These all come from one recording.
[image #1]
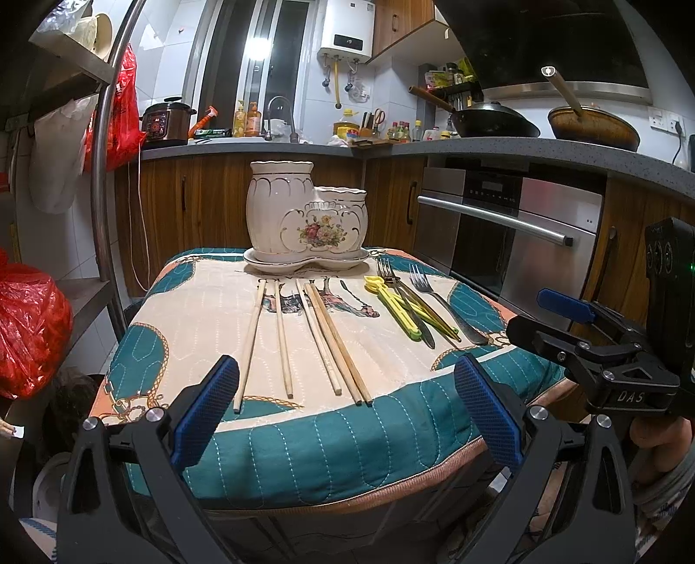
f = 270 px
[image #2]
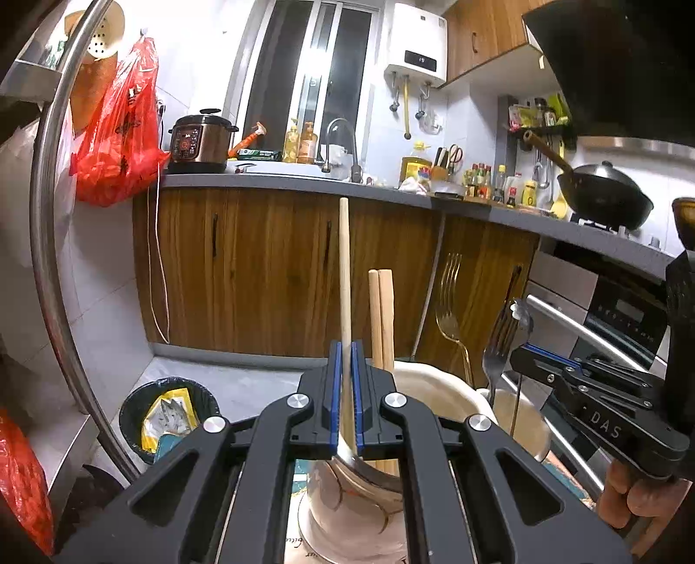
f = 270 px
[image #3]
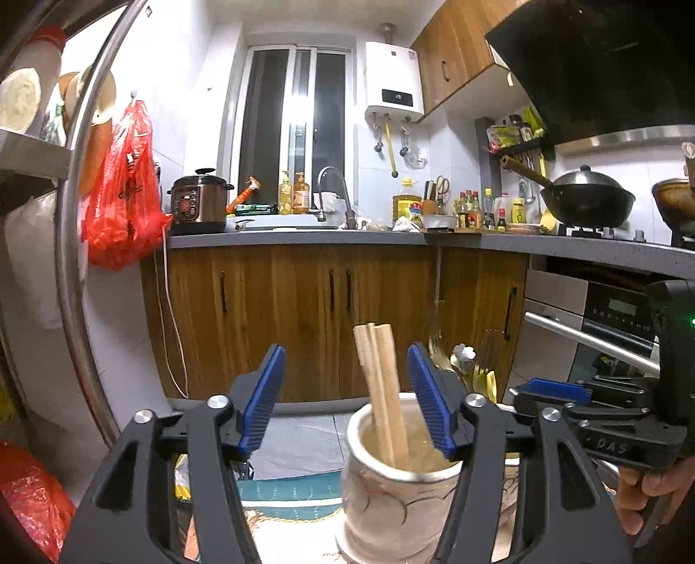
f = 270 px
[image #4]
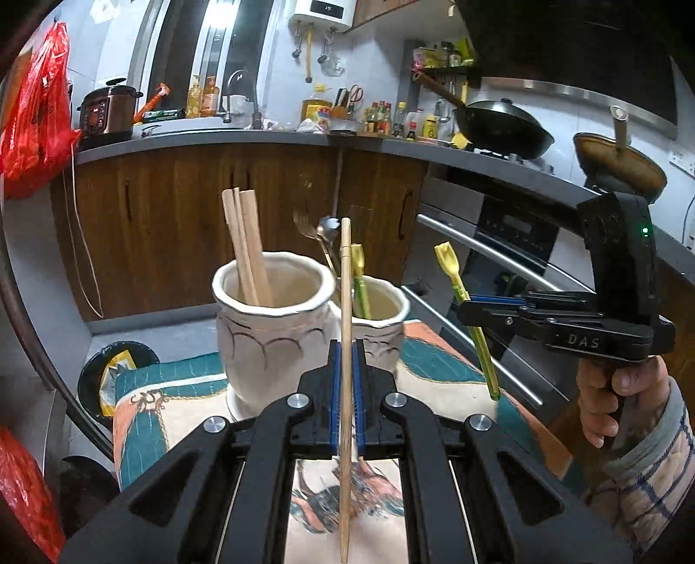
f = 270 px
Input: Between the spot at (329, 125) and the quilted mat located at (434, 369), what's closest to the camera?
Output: the quilted mat located at (434, 369)
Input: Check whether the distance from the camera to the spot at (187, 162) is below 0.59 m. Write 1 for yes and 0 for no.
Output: 0
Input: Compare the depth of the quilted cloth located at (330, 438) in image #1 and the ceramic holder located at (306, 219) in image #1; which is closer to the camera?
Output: the quilted cloth
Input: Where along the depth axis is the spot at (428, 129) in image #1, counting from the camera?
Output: 1.458 m
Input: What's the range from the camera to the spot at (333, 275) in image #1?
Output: 0.384 m
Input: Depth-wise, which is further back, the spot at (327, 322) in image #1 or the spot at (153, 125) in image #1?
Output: the spot at (153, 125) in image #1
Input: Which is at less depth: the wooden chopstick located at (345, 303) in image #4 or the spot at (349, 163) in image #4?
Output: the wooden chopstick located at (345, 303) in image #4
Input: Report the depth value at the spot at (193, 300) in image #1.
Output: 0.261 m
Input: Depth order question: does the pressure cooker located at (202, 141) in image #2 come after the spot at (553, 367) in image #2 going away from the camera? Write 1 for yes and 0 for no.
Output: 1
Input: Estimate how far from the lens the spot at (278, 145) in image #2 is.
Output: 1.402 m
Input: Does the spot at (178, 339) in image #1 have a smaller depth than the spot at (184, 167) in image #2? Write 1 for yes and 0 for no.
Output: 1
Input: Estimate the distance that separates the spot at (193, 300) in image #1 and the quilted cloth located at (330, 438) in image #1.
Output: 0.215 m
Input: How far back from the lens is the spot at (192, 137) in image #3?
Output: 1.160 m
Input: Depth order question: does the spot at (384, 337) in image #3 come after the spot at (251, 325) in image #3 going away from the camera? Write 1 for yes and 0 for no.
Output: 0
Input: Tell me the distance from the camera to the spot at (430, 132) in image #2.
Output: 1.362 m
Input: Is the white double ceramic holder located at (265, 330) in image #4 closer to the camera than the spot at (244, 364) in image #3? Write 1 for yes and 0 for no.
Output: 1
